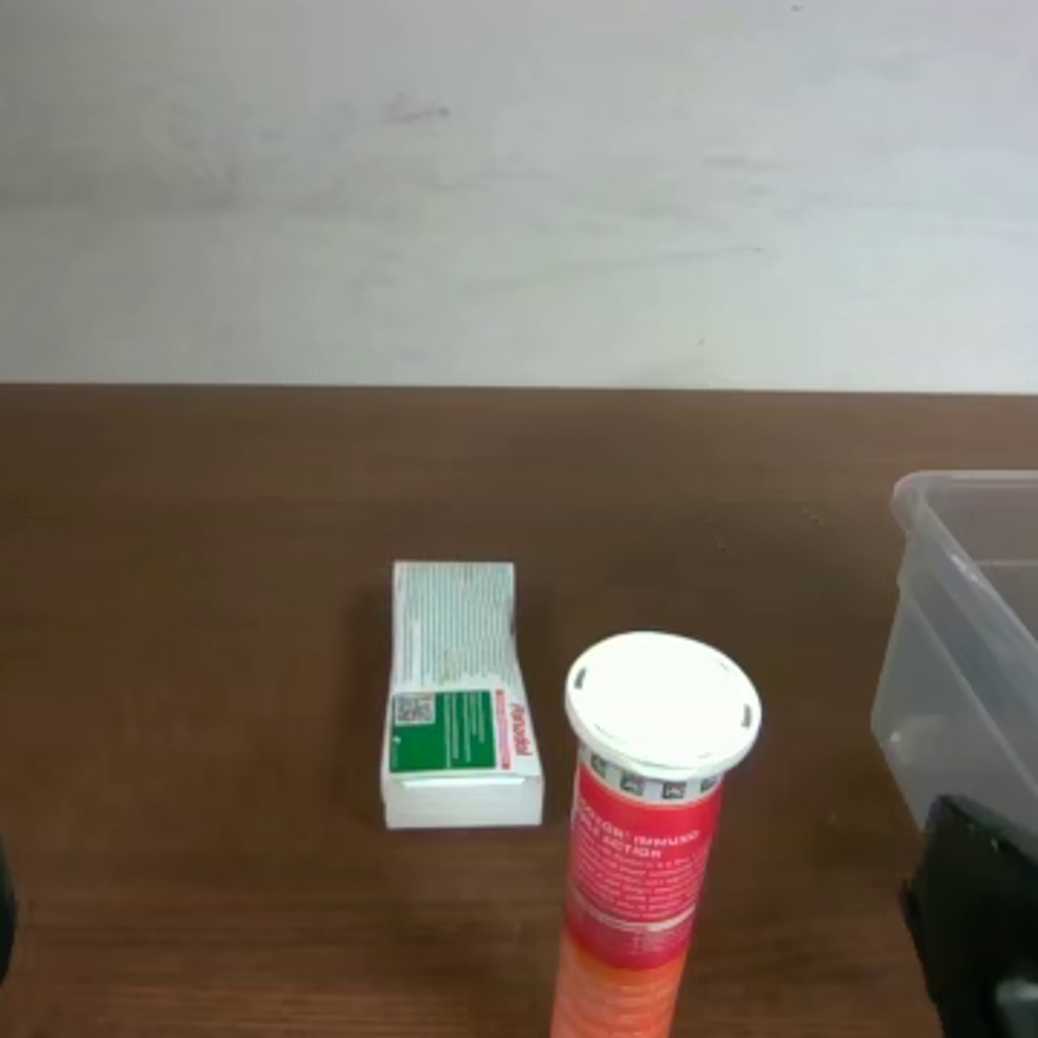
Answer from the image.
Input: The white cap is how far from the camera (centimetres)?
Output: Somewhere near 16.2 centimetres.
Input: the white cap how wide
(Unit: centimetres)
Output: Probably around 3.2 centimetres.
